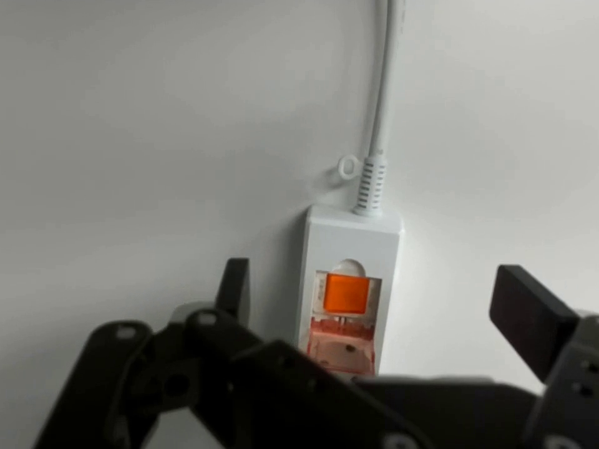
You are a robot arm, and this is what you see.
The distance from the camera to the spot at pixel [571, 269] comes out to 25.4 cm.
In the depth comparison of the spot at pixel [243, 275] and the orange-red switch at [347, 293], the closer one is the spot at pixel [243, 275].
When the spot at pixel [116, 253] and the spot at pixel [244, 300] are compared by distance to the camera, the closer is the spot at pixel [244, 300].
